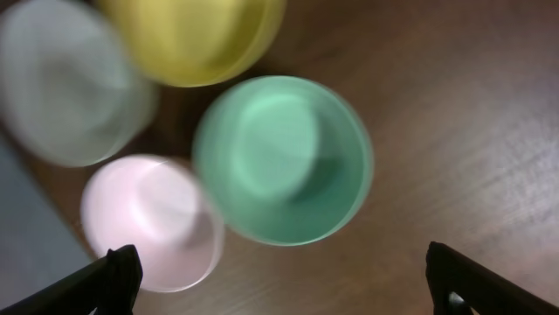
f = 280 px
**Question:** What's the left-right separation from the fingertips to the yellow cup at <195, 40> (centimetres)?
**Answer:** My estimate is 6.7 cm to the left.

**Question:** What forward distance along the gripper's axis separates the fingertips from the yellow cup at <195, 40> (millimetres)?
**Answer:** 171 mm from the fingertips.

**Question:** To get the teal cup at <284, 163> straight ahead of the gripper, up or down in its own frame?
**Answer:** Move the gripper down.

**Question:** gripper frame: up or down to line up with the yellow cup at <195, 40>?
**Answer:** It's up in the gripper's frame.

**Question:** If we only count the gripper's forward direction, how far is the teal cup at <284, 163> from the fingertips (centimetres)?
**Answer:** Around 14.3 cm forward.

